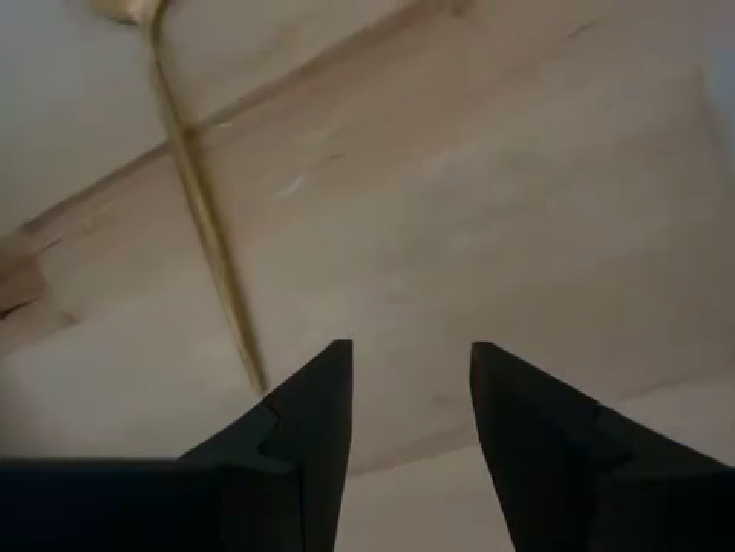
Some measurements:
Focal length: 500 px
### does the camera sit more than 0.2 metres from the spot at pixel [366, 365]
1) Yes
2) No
2) No

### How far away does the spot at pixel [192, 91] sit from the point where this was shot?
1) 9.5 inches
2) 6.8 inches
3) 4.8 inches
2) 6.8 inches

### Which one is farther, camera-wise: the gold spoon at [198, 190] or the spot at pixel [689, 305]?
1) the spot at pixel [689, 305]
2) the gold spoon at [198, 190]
2) the gold spoon at [198, 190]

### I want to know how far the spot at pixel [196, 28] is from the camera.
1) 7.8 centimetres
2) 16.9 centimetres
2) 16.9 centimetres

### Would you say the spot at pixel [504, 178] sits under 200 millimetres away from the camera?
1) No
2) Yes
2) Yes

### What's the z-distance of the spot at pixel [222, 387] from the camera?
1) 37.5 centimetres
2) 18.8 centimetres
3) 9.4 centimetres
2) 18.8 centimetres

